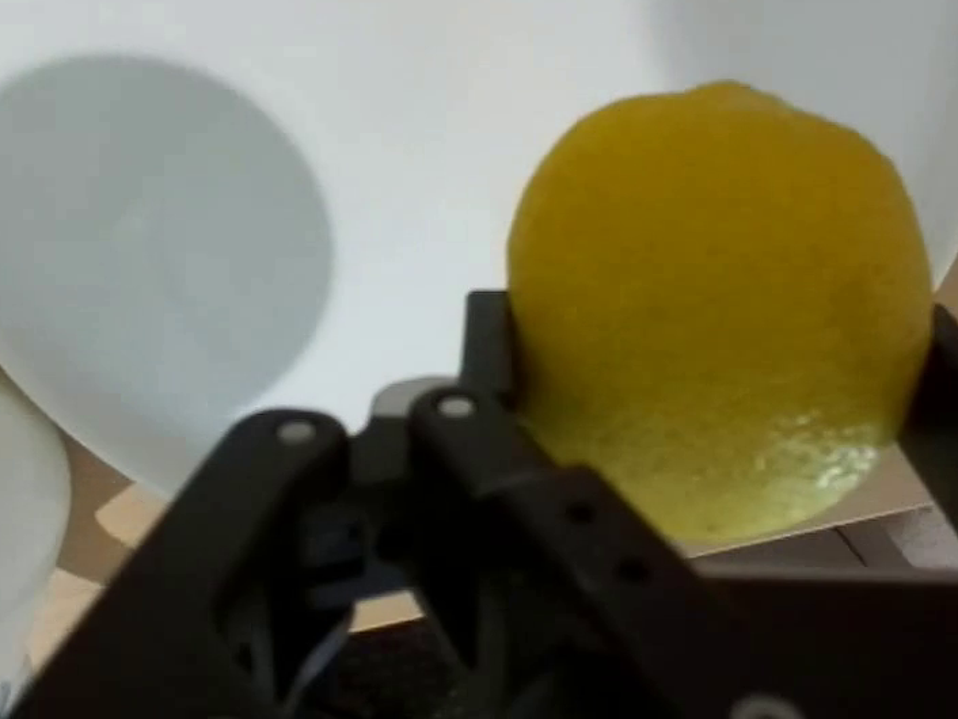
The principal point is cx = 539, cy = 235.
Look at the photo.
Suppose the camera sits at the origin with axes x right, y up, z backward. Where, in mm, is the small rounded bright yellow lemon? (26, -5, -140)
